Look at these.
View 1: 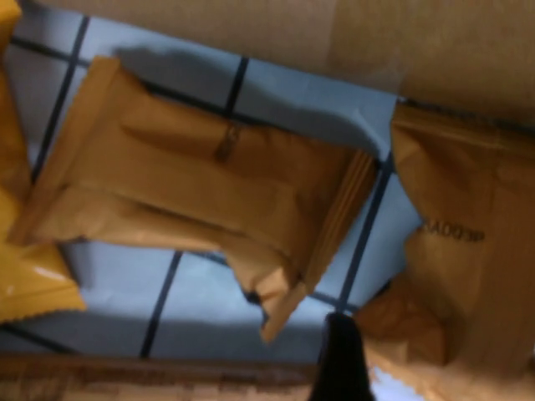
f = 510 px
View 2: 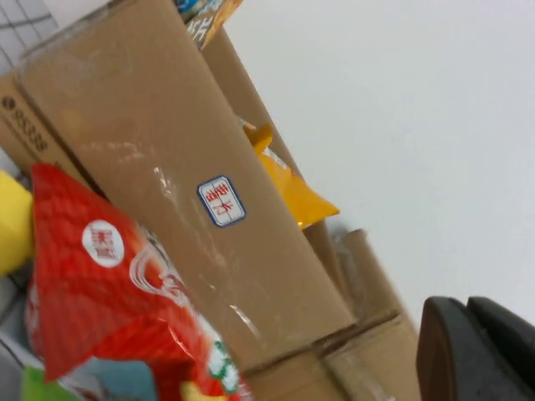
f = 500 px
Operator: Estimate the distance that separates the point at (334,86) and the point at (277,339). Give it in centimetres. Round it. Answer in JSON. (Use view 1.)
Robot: {"result_cm": 8}
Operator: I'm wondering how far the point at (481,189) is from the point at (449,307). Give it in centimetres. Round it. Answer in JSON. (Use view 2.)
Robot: {"result_cm": 61}
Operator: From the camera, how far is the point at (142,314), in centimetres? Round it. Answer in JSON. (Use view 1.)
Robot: {"result_cm": 16}
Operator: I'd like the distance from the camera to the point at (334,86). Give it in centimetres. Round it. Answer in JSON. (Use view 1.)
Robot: {"result_cm": 16}
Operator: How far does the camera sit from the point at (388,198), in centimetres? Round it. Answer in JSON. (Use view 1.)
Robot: {"result_cm": 16}
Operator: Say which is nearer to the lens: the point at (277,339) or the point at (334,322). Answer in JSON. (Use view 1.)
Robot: {"result": "point at (334,322)"}
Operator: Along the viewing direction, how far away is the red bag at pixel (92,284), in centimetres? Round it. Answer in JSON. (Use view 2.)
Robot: {"result_cm": 24}
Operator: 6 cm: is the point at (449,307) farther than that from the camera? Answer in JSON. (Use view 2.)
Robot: {"result": true}
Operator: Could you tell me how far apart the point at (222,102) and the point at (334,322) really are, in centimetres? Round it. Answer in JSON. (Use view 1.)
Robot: {"result_cm": 9}
